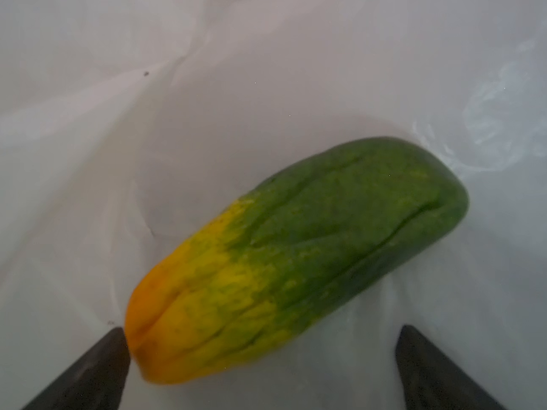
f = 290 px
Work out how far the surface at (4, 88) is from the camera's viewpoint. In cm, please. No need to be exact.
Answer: 23 cm
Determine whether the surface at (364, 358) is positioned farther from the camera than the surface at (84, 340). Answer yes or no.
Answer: no
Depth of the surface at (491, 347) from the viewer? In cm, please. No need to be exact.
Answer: 10 cm
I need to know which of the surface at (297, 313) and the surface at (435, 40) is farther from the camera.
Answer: the surface at (435, 40)
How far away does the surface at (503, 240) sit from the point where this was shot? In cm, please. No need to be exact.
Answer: 11 cm
